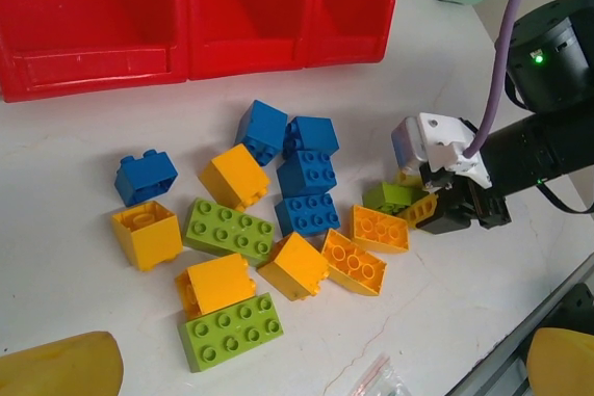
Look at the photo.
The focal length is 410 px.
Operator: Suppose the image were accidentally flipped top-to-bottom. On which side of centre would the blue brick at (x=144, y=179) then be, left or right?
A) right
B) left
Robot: B
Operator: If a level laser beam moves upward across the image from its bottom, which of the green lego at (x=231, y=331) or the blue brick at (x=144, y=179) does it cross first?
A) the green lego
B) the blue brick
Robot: A
